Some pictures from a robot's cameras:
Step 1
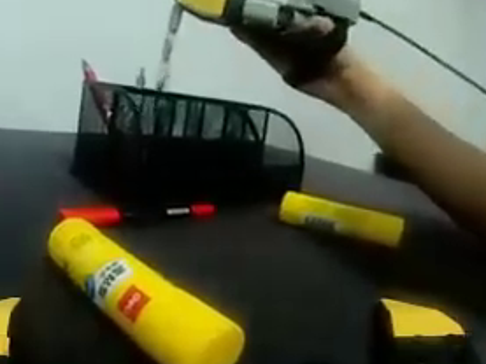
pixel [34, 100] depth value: 57 centimeters
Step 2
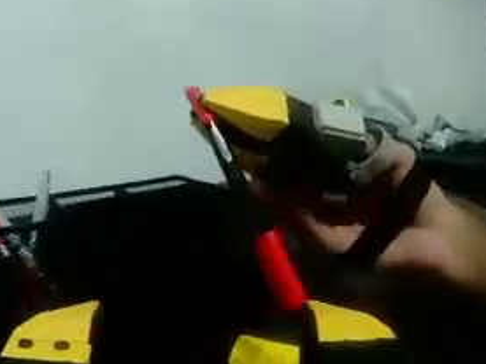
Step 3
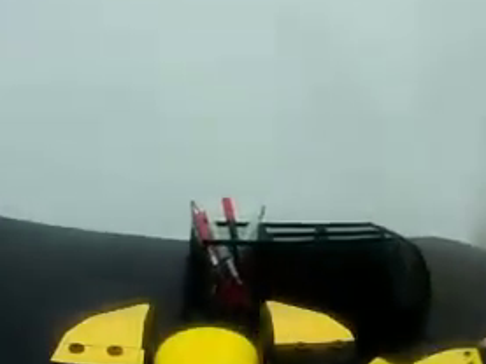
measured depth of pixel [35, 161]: 63 centimeters
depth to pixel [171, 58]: 65 centimeters
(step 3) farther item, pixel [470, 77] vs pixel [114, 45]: Pixel [470, 77]
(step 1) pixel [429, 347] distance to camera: 9 centimeters
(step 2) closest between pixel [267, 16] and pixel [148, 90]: Pixel [148, 90]
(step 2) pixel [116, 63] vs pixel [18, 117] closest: Pixel [18, 117]
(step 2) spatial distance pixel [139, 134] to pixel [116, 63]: 14 centimeters
